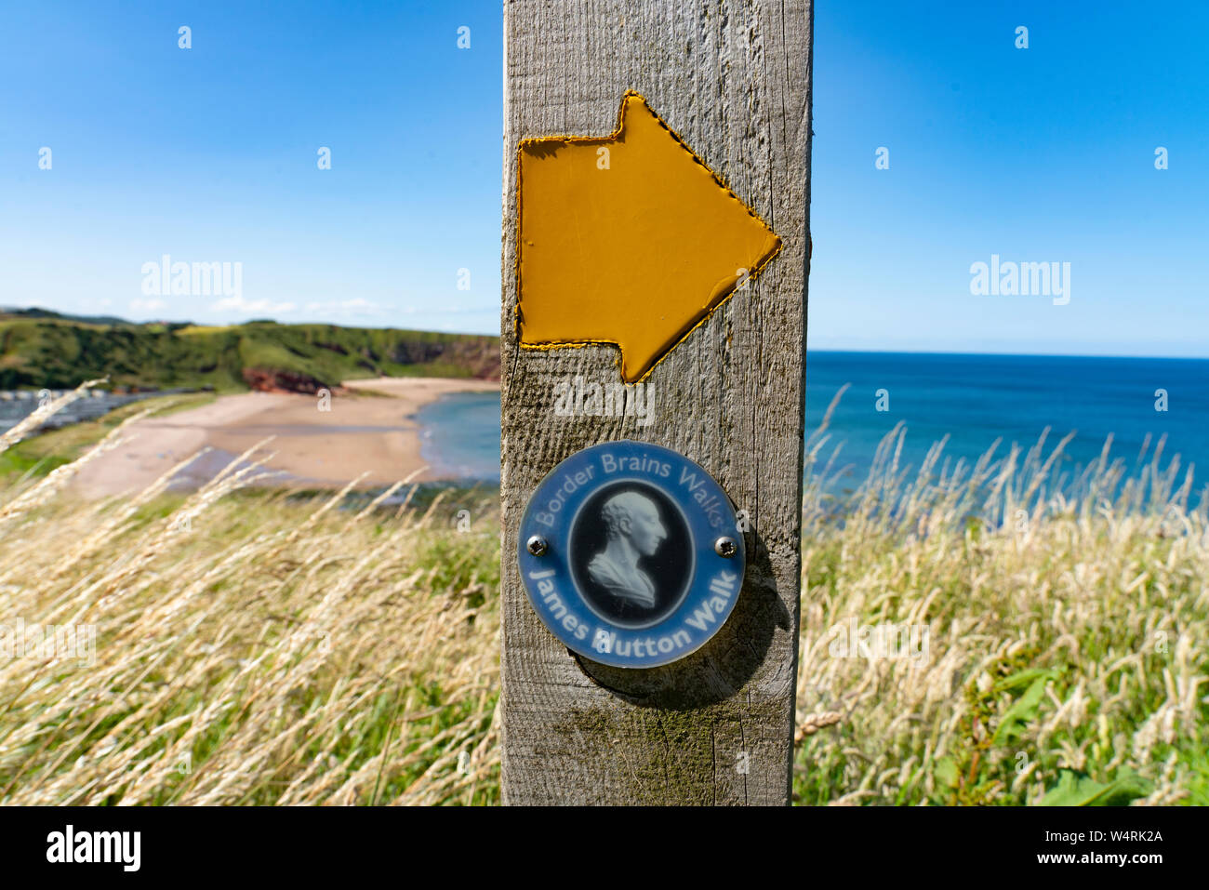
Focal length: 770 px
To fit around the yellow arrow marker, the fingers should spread 0.11 metres.
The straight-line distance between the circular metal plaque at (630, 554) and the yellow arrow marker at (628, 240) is 0.12 metres.
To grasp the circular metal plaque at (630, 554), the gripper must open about 0.09 metres.
